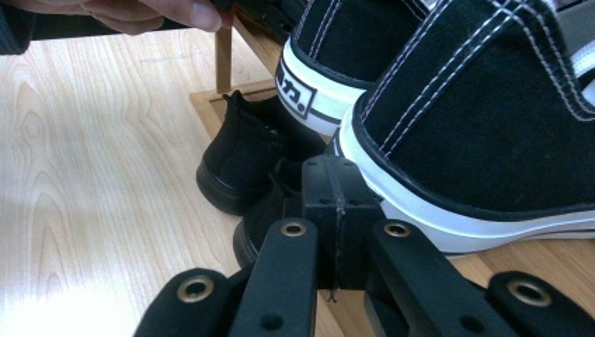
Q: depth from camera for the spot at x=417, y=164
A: Approx. 12.3 cm.
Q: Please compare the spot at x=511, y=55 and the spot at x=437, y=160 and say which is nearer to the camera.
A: The spot at x=511, y=55.
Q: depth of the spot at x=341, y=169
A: Approx. 10.6 cm.
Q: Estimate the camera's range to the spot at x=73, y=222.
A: Approx. 29.1 cm.
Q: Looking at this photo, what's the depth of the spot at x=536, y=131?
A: Approx. 10.9 cm.
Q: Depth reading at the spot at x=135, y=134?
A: Approx. 36.9 cm.
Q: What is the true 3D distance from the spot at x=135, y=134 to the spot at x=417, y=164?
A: Approx. 35.0 cm.
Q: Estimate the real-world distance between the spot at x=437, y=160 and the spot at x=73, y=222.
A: Approx. 32.5 cm.
